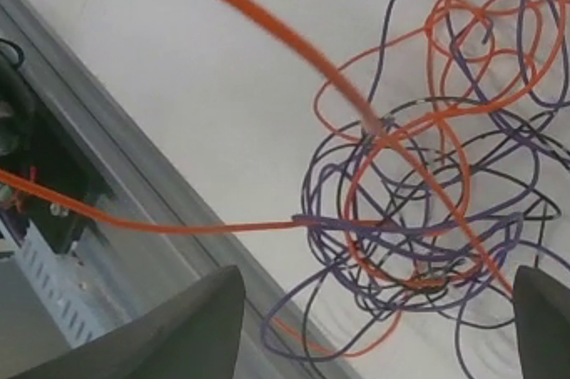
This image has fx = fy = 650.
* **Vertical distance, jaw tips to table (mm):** 150
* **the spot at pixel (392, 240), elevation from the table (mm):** 0
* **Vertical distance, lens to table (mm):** 276
